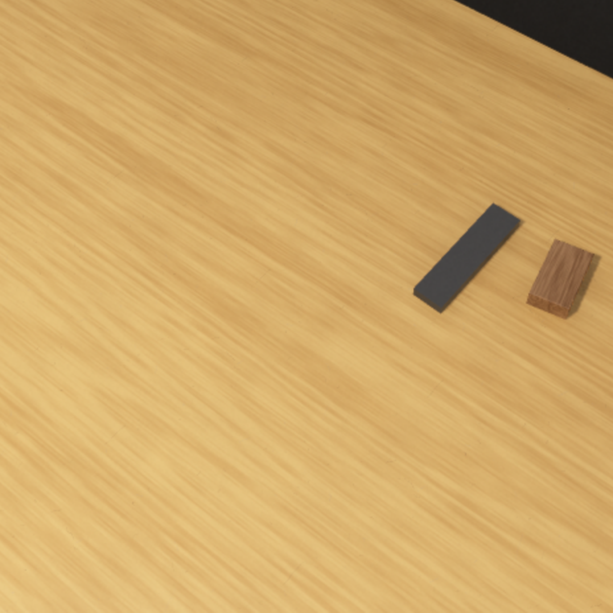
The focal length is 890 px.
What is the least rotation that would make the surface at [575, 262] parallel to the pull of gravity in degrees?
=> 90
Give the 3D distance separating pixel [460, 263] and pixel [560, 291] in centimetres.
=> 9.3
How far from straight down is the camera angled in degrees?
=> 30
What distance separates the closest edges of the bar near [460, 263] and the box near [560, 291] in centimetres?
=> 3.8
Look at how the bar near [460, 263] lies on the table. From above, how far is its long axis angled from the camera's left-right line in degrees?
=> 48
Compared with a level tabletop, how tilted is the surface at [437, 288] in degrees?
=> 0
